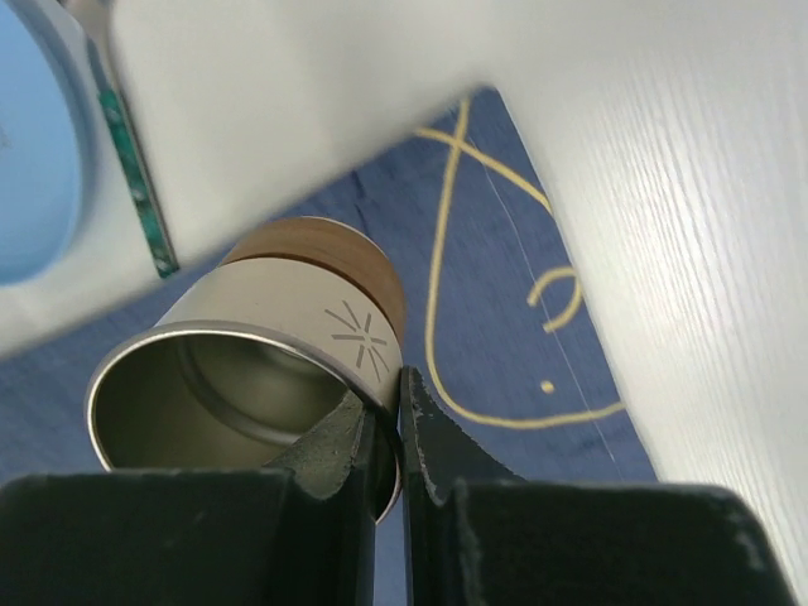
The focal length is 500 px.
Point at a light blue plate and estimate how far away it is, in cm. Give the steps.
Position in the image: (41, 125)
Opposite edges: (42, 39), (42, 270)
Apparent span = 270 - 39 = 231 px
Real span ≈ 13.9 cm
Distance from the camera = focal length · real span / apparent span = 500 · 13.9 / 231 = 30.1 cm
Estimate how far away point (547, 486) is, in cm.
3.4
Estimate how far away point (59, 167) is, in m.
0.309
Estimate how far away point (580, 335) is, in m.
0.275
